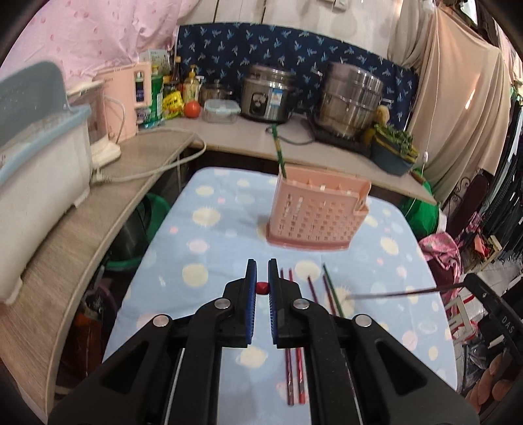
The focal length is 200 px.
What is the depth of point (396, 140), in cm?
63.1
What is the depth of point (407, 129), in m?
0.89
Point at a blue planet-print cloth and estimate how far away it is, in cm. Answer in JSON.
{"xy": [213, 229], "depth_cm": 39.7}
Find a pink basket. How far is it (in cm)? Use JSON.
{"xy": [320, 210], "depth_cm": 33.4}
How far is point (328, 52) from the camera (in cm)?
77.7
